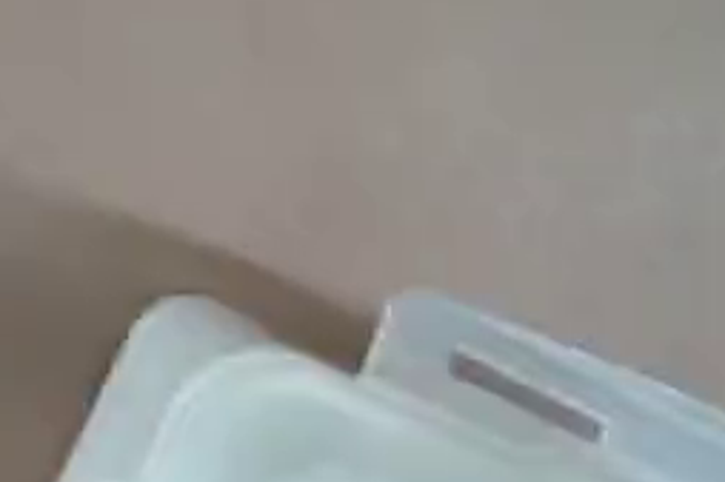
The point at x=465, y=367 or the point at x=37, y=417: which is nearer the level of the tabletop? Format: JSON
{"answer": "point at x=37, y=417"}
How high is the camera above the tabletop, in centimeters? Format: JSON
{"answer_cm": 30}
